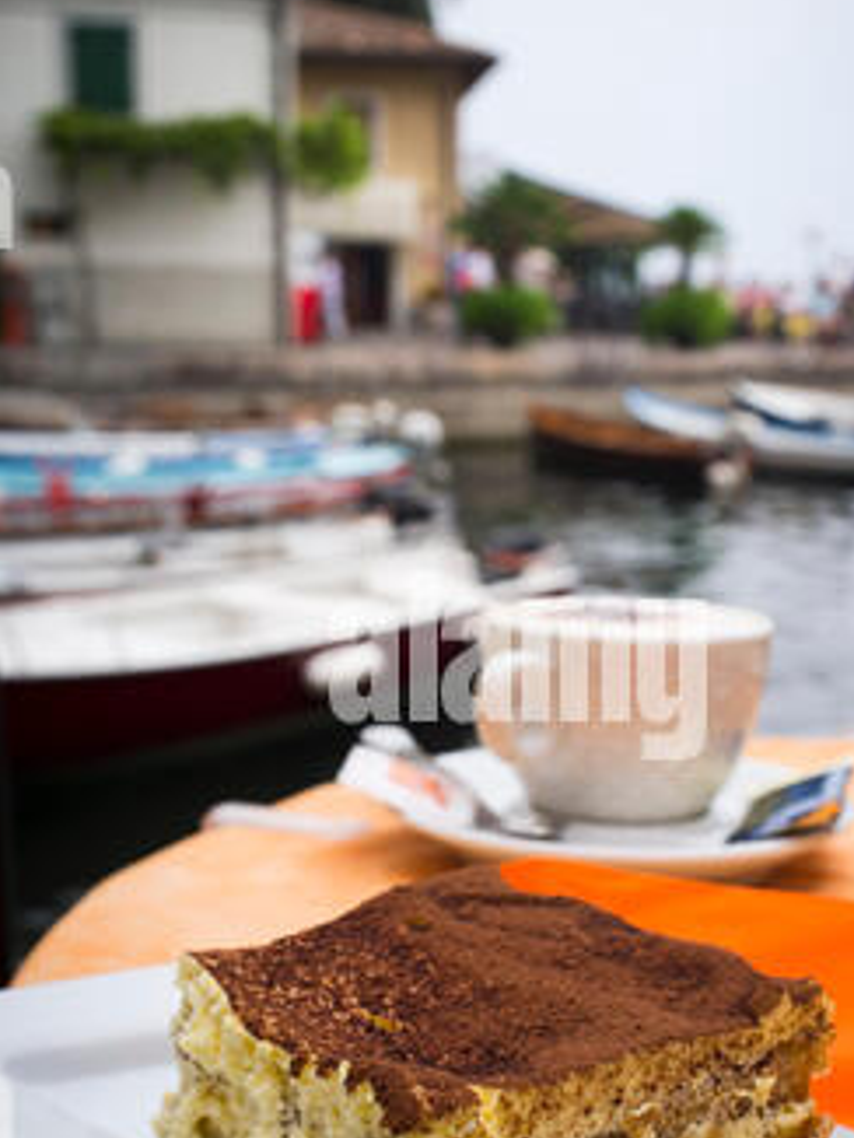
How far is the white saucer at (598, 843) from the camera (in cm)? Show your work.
Edges: (405, 816), (844, 824)
Physical size across the line of sight ≈ 22.5 cm
Size in the image = √((844 - 405)² + (824 - 816)²) = 439 px
Focal length ≈ 1560 px
Depth = focal length · physical size / size in the image = 1560 · 22.5 / 439 = 80.0 cm
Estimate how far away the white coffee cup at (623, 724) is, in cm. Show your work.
Edges: (473, 705), (760, 705)
Physical size across the line of sight ≈ 15.2 cm
Size in the image = 760 - 473 = 287 px
Depth = focal length · physical size / size in the image = 1560 · 15.2 / 287 = 82.6 cm
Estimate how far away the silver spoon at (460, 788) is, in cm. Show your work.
Edges: (366, 728), (546, 841)
Physical size across the line of sight ≈ 11.9 cm
Size in the image = √((546 - 366)² + (841 - 728)²) = 213 px
Depth = focal length · physical size / size in the image = 1560 · 11.9 / 213 = 87.2 cm
